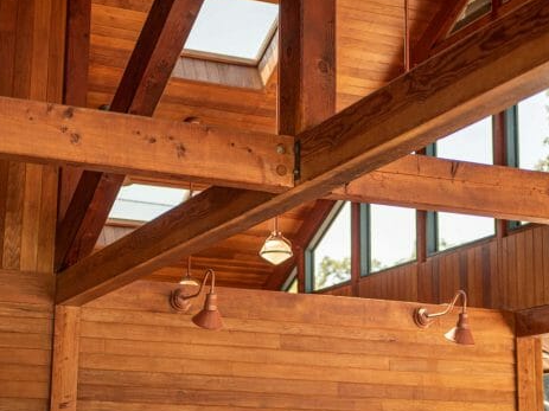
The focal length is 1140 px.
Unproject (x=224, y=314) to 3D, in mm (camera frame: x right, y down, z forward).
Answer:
(-403, 883, 9239)

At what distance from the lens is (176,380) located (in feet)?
29.5

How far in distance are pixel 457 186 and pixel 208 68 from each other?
23.3 feet

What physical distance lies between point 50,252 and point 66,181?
22.0 inches

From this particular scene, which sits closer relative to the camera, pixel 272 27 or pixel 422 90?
pixel 422 90

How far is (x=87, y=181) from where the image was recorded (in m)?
7.72

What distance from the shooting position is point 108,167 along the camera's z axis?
186 inches

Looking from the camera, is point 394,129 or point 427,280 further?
point 427,280

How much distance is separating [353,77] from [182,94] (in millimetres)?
1874

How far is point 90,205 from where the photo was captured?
7629 millimetres

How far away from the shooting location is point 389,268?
12.6m

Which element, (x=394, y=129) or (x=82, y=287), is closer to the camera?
(x=394, y=129)

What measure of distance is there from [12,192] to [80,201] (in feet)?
3.40

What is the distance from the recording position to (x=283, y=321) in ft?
31.0

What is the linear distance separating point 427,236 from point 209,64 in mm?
2964

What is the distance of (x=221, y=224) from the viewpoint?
5.73 meters

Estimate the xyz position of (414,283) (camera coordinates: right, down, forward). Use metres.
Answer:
(1.49, 0.83, 12.10)

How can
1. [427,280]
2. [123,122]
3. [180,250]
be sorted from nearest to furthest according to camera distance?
1. [123,122]
2. [180,250]
3. [427,280]

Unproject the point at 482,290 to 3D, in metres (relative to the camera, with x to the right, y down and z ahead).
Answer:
(2.01, 0.83, 11.02)

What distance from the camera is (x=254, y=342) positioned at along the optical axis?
30.5ft

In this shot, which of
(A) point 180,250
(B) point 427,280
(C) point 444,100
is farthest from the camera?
(B) point 427,280

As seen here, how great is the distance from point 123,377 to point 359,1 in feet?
15.8

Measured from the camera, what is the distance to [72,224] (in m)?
8.19
